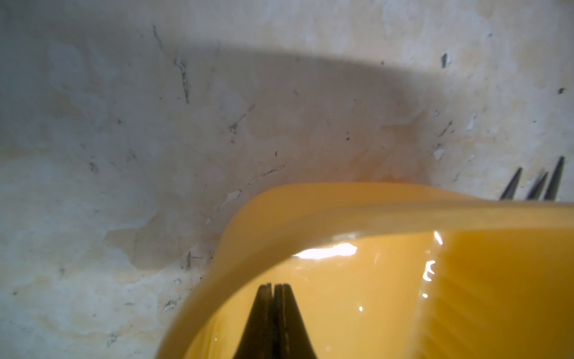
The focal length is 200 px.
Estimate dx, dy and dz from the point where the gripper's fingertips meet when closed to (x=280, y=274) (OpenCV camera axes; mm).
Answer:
(1, 0, 19)

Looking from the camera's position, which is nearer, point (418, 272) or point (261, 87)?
point (261, 87)

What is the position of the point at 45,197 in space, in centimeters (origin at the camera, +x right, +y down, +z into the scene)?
(-10.9, 0.7, 9.3)

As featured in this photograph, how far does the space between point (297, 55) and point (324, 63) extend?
0.013 meters

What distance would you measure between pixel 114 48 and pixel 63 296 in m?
0.120

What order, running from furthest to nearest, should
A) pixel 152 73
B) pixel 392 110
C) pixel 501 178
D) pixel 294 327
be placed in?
pixel 501 178
pixel 392 110
pixel 152 73
pixel 294 327

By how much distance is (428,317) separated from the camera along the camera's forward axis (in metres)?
0.137

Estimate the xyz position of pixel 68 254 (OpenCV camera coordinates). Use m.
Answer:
(-0.106, 0.035, 0.100)

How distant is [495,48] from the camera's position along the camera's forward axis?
4.25 inches

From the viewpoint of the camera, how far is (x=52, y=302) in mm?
105

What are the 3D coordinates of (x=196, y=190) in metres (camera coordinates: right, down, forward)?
(-0.042, 0.005, 0.103)

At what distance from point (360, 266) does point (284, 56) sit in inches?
4.66

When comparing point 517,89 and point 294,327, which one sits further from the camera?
point 517,89

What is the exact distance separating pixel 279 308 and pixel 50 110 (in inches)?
4.82

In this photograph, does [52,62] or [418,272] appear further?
[418,272]

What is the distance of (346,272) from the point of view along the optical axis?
0.403 ft

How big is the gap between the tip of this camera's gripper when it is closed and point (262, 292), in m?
0.020

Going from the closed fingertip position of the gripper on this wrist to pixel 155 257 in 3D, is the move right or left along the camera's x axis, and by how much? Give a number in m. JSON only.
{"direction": "left", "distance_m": 0.067}

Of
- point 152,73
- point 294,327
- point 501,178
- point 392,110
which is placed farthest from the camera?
point 501,178

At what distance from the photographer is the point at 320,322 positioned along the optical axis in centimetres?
12.8

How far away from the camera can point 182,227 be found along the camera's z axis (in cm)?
10.6

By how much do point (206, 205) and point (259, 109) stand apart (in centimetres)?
5.3

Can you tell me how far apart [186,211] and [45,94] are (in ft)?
0.239

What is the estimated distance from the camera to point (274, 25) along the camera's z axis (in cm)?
9.0

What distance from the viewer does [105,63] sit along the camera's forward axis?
3.32 inches

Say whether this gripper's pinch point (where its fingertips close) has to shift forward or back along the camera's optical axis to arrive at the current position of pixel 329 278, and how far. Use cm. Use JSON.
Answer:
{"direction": "forward", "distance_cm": 2.6}

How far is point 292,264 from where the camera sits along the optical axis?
115 mm
